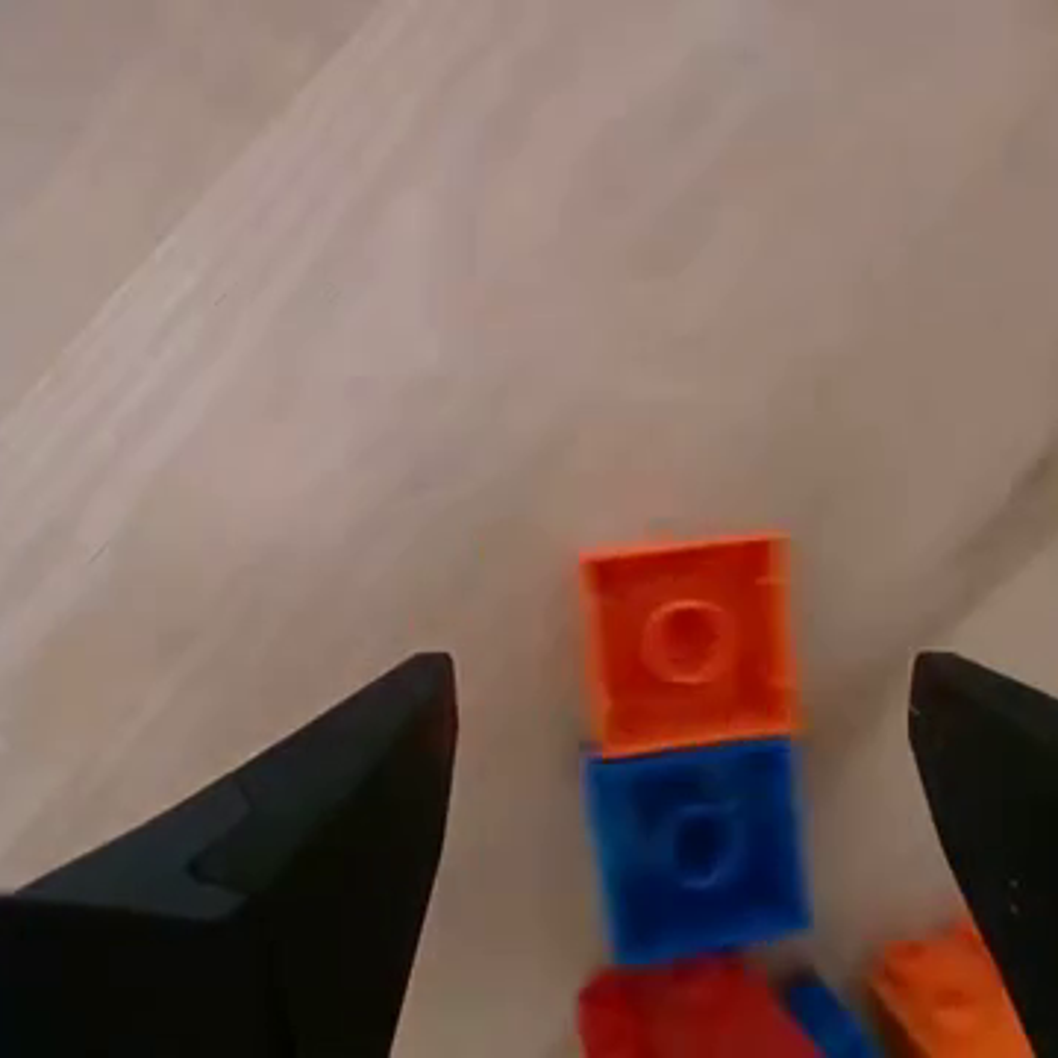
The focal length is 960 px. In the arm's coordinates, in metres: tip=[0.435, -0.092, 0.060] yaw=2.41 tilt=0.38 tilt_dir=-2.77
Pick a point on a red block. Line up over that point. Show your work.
Red block: at (692, 1009)
Spot straight below the gripper: (597, 650)
Gap right in the image ≈ 0.017 m
Gap up in the image ≈ -0.063 m
Image right, in the arm's axes = (cos(yaw), sin(yaw)) = (cos(2.41), sin(2.41)) = (-0.744, 0.668)
Image up, in the arm's axes = (-sin(yaw), cos(yaw)) = (-0.668, -0.744)
Move = gap right × image right + gap up × image up = 0.017 × (-0.744, 0.668) + (-0.063) × (-0.668, -0.744) = (0.029, 0.058) m
New position = tip + move = (0.435, -0.092) + (0.029, 0.058) = (0.464, -0.034) m
Length of the move = √(0.029² + 0.058²) = 0.065 m
Already lined up (within 0.02 m)? 0.065 ≥ 0.02, so no
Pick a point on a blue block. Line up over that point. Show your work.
Blue block: at (692, 806)
Spot straight below the gripper: (597, 650)
Gap right in the image ≈ 0.015 m
Gap up in the image ≈ -0.026 m
Image right, in the arm's axes = (cos(yaw), sin(yaw)) = (cos(2.41), sin(2.41)) = (-0.744, 0.668)
Image up, in the arm's axes = (-sin(yaw), cos(yaw)) = (-0.668, -0.744)
Move = gap right × image right + gap up × image up = 0.015 × (-0.744, 0.668) + (-0.026) × (-0.668, -0.744) = (0.006, 0.029) m
New position = tip + move = (0.435, -0.092) + (0.006, 0.029) = (0.441, -0.063) m
Length of the move = √(0.006² + 0.029²) = 0.030 m
Already lined up (within 0.02 m)? 0.030 ≥ 0.02, so no
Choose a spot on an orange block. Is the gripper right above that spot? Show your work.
Orange block: at (686, 601)
Spot straight below the gripper: (597, 650)
Gap right in the image ≈ 0.015 m
Gap up in the image ≈ 0.008 m
Image right, in the arm's axes = (cos(yaw), sin(yaw)) = (cos(2.41), sin(2.41)) = (-0.744, 0.668)
Image up, in the arm's axes = (-sin(yaw), cos(yaw)) = (-0.668, -0.744)
Move = gap right × image right + gap up × image up = 0.015 × (-0.744, 0.668) + 0.008 × (-0.668, -0.744) = (-0.017, 0.004) m
New position = tip + move = (0.435, -0.092) + (-0.017, 0.004) = (0.418, -0.088) m
Length of the move = √((-0.017)² + 0.004²) = 0.017 m
Lined up (within 0.02 m)? 0.017 < 0.02, so yes
